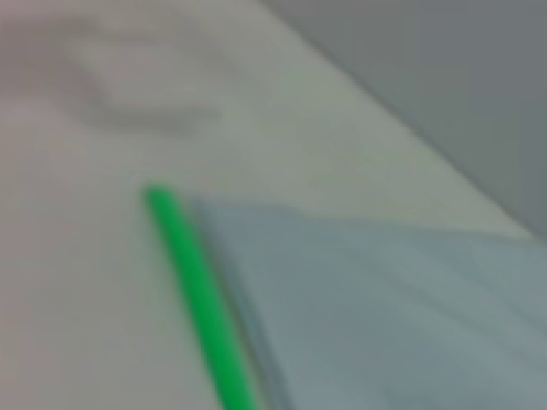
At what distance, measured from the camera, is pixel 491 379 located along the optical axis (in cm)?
40.0

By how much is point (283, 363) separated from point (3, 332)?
0.335 feet

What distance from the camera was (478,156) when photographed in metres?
0.55

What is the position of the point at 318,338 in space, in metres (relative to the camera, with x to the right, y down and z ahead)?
(0.018, 0.053, 0.377)

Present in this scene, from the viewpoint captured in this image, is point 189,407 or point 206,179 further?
point 206,179

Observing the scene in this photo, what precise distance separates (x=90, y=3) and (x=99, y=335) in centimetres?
26.9

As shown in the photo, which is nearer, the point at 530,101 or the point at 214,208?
the point at 214,208

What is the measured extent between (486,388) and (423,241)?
102 millimetres

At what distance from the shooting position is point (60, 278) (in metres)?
0.35

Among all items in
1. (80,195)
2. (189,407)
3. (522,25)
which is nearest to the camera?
(189,407)

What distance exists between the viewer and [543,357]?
1.408 feet

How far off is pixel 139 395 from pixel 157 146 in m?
0.16

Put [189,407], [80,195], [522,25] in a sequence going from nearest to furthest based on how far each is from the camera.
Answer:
[189,407] → [80,195] → [522,25]

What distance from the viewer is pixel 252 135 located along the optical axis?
1.621ft

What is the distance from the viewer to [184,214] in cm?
41.3

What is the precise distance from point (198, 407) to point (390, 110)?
308 mm

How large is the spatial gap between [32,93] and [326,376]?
194 millimetres

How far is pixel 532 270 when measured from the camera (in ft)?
1.62

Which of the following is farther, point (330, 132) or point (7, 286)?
point (330, 132)

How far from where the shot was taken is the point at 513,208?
532mm

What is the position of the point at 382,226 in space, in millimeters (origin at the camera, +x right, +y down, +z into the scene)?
(54, 11, 470)

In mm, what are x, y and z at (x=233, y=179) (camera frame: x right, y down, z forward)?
(-19, -12, 452)

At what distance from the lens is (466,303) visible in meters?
0.44
